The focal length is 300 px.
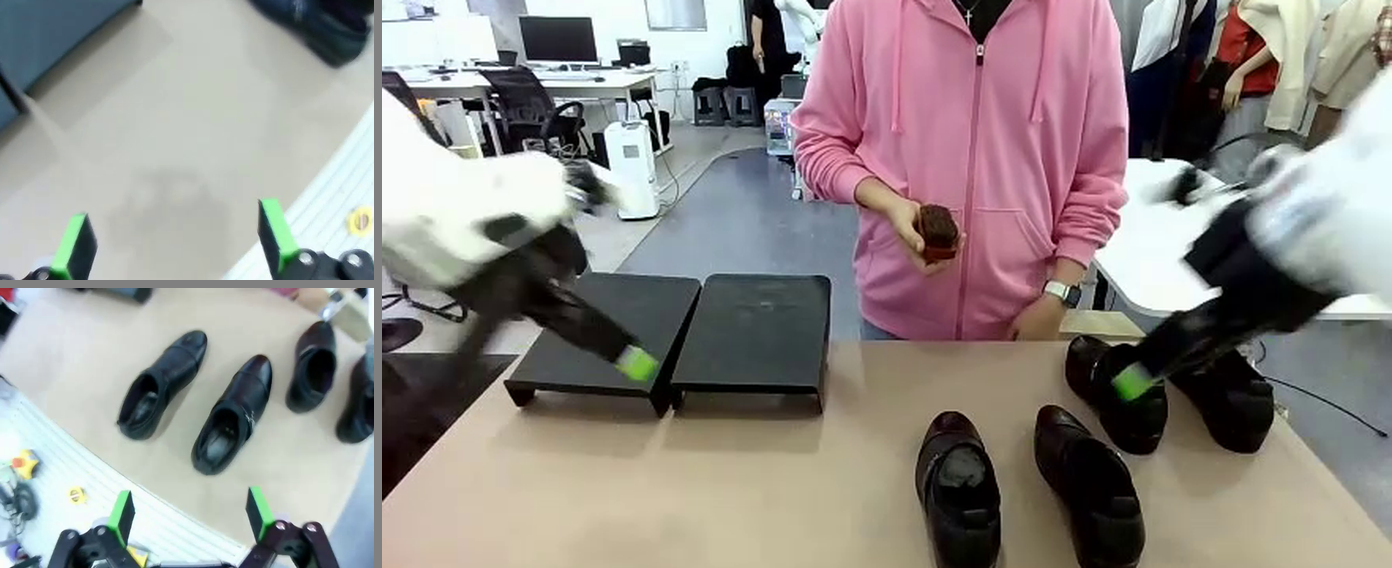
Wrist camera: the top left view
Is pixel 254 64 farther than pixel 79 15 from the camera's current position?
Yes

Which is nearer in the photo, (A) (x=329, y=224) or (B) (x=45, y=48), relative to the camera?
(B) (x=45, y=48)

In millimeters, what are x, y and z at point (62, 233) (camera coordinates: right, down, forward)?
(-176, 135, 398)

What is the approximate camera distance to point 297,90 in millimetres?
445

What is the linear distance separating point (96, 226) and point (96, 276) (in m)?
0.075

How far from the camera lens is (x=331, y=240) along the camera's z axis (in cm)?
55.5

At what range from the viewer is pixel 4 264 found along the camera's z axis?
38.3 centimetres

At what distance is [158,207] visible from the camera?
0.412 m

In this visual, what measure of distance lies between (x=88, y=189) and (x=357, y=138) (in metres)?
0.538

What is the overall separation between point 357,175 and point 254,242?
12.45 inches

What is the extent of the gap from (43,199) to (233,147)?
0.283m

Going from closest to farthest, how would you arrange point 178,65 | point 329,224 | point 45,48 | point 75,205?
point 45,48
point 75,205
point 178,65
point 329,224

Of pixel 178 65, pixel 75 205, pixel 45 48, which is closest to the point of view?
pixel 45 48

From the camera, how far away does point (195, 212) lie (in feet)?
1.358

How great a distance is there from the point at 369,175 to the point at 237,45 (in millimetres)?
409

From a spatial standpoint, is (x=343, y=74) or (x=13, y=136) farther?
(x=343, y=74)

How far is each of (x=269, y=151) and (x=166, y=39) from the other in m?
0.225

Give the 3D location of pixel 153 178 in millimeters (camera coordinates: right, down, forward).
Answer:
(-46, 53, 416)

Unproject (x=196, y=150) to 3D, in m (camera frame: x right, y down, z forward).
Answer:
(0.014, 0.015, 0.425)

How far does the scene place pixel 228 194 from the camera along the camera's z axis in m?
0.420

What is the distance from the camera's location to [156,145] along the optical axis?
1.385ft

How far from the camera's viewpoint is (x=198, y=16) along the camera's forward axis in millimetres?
451

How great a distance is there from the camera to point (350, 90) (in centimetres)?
45.1
